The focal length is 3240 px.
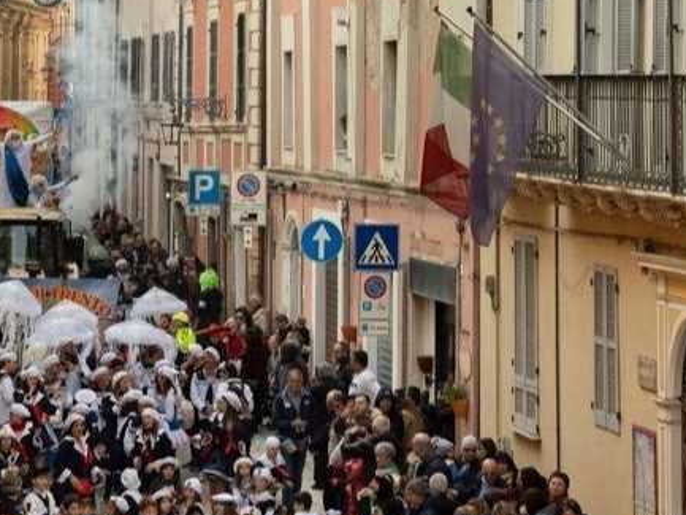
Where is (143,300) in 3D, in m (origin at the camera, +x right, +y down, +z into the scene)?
(-2.63, 0.56, 42.73)

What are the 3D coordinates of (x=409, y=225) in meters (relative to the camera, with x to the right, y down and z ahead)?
(0.76, -0.36, 37.03)

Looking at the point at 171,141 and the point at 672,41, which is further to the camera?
the point at 171,141

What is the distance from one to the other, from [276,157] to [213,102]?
878 centimetres

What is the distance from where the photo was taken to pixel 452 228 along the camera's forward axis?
34.0 m

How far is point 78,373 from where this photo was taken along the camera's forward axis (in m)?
36.5

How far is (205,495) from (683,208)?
623 cm

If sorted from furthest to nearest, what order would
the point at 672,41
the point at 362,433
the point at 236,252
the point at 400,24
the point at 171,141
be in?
1. the point at 171,141
2. the point at 236,252
3. the point at 400,24
4. the point at 362,433
5. the point at 672,41

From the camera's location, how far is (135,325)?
3889 cm

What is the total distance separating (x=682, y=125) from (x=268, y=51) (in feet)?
86.9

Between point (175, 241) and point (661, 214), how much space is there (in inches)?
1605

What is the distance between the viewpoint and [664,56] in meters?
24.5

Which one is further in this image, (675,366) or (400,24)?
(400,24)

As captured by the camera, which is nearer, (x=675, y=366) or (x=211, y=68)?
(x=675, y=366)

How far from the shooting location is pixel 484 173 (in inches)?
1056

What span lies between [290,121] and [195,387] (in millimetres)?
13342

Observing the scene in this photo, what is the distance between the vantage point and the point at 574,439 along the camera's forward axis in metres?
27.4

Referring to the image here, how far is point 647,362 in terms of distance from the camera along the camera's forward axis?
25.0 m

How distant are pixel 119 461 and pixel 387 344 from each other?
7.47 m

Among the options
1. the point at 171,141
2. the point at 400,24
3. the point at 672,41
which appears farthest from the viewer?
the point at 171,141

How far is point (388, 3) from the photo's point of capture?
38579mm

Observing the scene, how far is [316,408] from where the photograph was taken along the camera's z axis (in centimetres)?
3300

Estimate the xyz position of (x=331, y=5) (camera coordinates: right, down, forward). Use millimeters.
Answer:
(-147, -3350, 43127)
